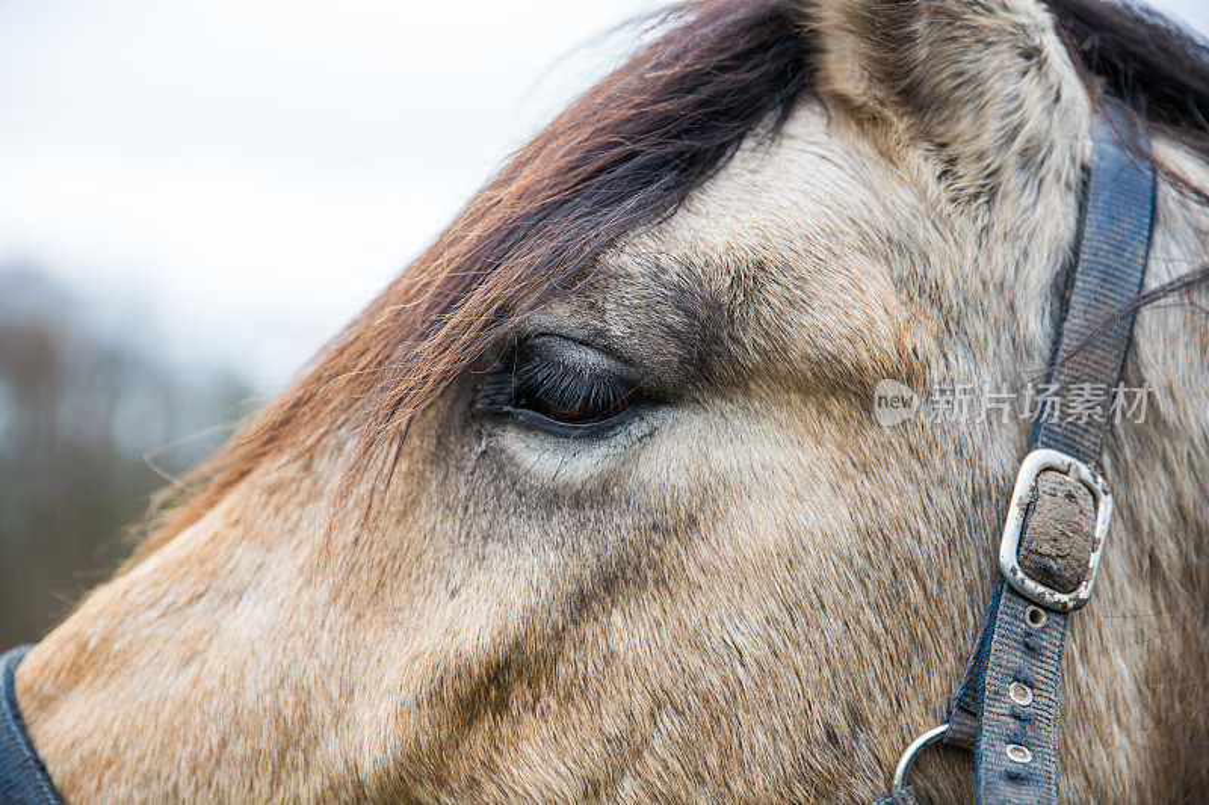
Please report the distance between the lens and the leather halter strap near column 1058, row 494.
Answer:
323 mm
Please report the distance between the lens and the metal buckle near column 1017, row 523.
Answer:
322 mm
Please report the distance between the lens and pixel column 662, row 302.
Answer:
338 mm
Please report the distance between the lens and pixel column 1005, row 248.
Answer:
348 mm
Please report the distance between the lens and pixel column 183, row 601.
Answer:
372 mm
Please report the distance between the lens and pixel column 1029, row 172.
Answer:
352 mm
